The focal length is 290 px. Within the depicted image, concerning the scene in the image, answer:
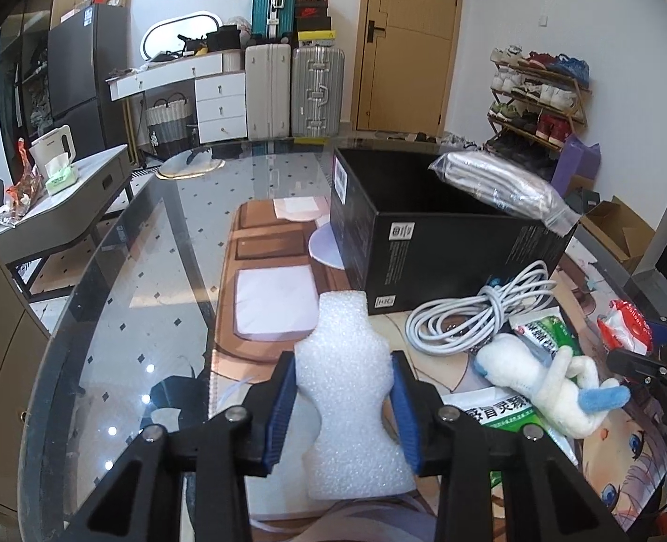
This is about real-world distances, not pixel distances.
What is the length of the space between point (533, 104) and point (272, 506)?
1919 millimetres

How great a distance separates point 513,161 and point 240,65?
6.028 ft

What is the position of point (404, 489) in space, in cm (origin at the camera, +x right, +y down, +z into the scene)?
(2.4, 7.6, 7.7)

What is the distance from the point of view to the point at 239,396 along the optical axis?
0.448ft

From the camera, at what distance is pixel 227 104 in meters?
1.62

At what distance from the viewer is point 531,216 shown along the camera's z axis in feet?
0.53

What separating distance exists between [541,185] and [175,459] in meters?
0.26

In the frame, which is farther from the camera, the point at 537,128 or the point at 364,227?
the point at 537,128

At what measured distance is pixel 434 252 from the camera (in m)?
0.16

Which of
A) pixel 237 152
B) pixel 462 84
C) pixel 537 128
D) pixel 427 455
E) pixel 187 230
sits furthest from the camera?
pixel 462 84

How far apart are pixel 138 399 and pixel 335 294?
0.13 metres

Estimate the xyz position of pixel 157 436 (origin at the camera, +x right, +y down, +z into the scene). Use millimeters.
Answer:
(-51, 46, 61)

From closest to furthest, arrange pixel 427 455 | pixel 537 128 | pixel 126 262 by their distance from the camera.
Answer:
pixel 427 455
pixel 126 262
pixel 537 128

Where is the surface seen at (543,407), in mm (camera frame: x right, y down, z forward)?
(107, 69, 106)

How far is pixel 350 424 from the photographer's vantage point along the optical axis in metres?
0.09

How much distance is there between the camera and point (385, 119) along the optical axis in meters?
2.35

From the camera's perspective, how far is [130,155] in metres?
1.74

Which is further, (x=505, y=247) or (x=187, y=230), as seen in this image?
(x=187, y=230)

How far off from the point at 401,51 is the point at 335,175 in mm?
2560

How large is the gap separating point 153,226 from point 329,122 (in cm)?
185.2

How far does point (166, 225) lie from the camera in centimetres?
27.6

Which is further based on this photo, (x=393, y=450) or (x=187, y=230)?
(x=187, y=230)

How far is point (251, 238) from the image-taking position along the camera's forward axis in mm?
247
